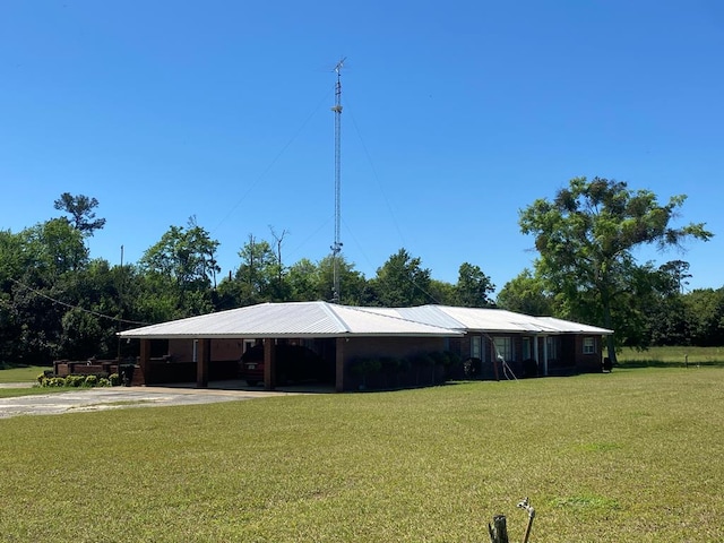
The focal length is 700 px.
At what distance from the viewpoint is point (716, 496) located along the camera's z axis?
7.17 metres

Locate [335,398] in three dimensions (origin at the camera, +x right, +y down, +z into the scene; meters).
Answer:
(-0.78, 3.71, 20.55)

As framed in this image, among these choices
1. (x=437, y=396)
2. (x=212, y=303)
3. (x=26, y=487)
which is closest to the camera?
(x=26, y=487)

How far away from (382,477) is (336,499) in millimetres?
1149

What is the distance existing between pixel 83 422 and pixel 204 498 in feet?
27.4

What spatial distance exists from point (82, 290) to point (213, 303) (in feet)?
52.0

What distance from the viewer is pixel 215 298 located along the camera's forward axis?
68.8 m

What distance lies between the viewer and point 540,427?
41.5 ft

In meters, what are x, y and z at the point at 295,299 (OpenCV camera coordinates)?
(-7.42, 3.11, 78.94)

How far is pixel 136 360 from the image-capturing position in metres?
34.8

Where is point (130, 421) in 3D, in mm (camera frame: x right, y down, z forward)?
(-4839, 3135, 14727)

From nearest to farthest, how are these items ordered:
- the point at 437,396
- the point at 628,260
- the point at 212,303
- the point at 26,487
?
the point at 26,487
the point at 437,396
the point at 628,260
the point at 212,303

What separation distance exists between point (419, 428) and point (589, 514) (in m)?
6.39

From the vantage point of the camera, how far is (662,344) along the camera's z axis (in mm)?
70438

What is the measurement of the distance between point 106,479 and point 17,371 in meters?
39.6

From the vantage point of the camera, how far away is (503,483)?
7871mm

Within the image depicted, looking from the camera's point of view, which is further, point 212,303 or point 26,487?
point 212,303

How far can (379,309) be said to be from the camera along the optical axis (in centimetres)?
3697

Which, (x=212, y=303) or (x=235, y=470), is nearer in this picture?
(x=235, y=470)

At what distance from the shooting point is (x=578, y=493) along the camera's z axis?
7332 millimetres

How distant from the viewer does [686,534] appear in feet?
19.4

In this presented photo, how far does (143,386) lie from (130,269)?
37.5 m

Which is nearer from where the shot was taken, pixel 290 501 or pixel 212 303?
pixel 290 501
